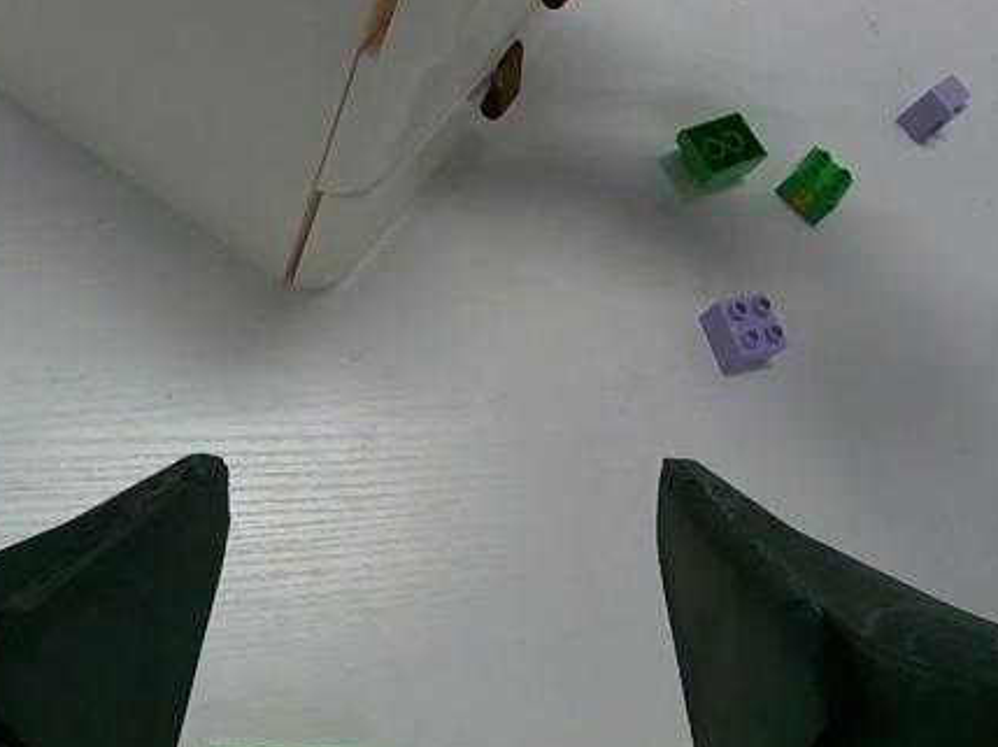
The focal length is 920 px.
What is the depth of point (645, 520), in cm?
42.4
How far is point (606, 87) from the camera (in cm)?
52.9
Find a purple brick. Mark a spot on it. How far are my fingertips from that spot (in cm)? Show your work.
Where the fingertips would meet: pixel (437, 477), depth ≈ 14.9 cm
Purple brick: pixel (745, 331), depth ≈ 46.2 cm
Forward = object depth - fingertip depth = 46.2 - 14.9 = 31.3 cm
Right of the fingertips ≈ 14.4 cm
Down from the fingertips ≈ -3.8 cm
Total distance = √(forward² + right² + down²) = √(31.3² + 14.4² + (-3.8)²) = 34.7 cm
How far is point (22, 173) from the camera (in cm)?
39.0
